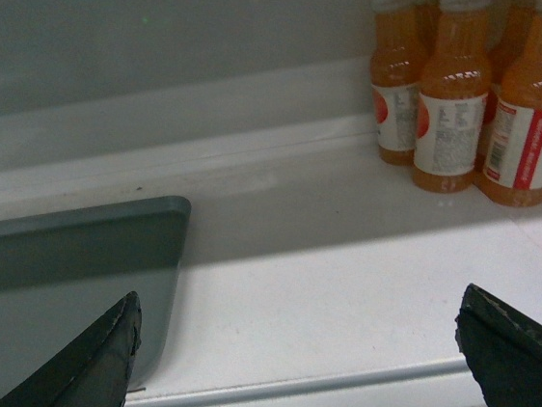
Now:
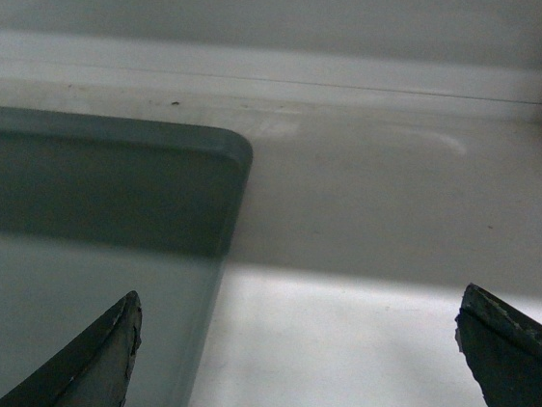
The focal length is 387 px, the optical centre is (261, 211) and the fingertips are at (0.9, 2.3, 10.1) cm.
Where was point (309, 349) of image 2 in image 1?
[242, 299]
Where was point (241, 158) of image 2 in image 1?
[184, 210]
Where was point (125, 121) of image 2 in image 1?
[106, 206]
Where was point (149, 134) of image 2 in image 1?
[123, 210]
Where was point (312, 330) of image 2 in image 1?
[242, 289]
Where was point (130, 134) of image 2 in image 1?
[111, 213]
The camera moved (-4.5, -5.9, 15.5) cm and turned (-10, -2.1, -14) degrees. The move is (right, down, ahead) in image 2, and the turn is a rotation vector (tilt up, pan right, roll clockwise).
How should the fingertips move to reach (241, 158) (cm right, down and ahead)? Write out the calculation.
Same point in image 1: (184, 210)
Lens distortion: small
With the camera's turn undone = (184, 210) rotated by (10, 2.1, 14) degrees = (208, 125)
Shift in x = 208 − 241 = -33 px
Pixels from centre = 208 − 261 = -53 px
Depth = (focal length × move right − pixels from centre × move ahead) ÷ shift = (387 × (-4.5) − (-53) × 15.5) ÷ (-33) = (-1741.5 − (-821.5)) ÷ (-33) = -920 ÷ (-33) = 27.9 cm
Right of the camera = (x − centre x) × depth ÷ focal length = (241 − 261) × 27.9 ÷ 387 = -1.4 cm
Down from the camera = (y − centre y) × depth ÷ focal length = (158 − 211) × 27.9 ÷ 387 = -3.8 cm
Offset = (right, down, depth) − fingertips = (-1.4, -3.8, 27.9) − (0.9, 2.3, 10.1) = (-2.3, -6.1, 17.8) cm
Is that point where the fingertips would close? no
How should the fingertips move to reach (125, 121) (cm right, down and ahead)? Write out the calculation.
Same point in image 1: (106, 206)
Lens distortion: small, but there's too little parallax to triangulate reliably
Depth ≈ 31.2 cm
Right of the camera = (x − centre x) × depth ÷ focal length = (125 − 261) × 31.2 ÷ 387 = -11.0 cm
Down from the camera = (y − centre y) × depth ÷ focal length = (121 − 211) × 31.2 ÷ 387 = -7.3 cm
Offset = (right, down, depth) − fingertips = (-11.0, -7.3, 31.2) − (0.9, 2.3, 10.1) = (-11.9, -9.6, 21.1) cm
Is that point where the fingertips would close? no
